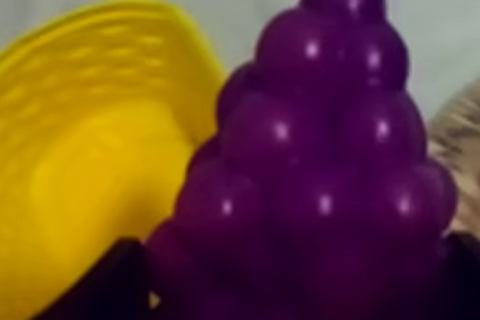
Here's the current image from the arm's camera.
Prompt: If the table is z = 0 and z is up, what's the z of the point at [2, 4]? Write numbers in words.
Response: Zero centimetres.

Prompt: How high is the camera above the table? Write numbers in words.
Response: Forty-three centimetres.

